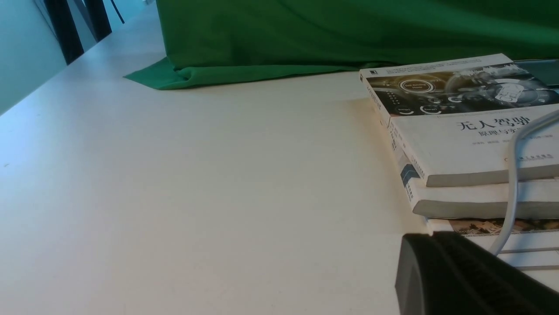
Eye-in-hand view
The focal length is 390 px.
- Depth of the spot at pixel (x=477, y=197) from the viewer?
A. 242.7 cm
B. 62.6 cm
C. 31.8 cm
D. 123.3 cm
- C. 31.8 cm
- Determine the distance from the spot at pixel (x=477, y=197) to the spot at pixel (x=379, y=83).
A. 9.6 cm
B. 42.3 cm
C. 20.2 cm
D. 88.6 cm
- C. 20.2 cm
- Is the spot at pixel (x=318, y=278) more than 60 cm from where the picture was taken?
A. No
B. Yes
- A. No
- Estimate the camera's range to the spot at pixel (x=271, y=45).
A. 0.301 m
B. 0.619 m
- B. 0.619 m
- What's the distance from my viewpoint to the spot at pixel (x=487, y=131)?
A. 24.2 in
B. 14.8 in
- B. 14.8 in
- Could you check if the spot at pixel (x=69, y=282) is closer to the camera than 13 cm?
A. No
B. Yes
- A. No
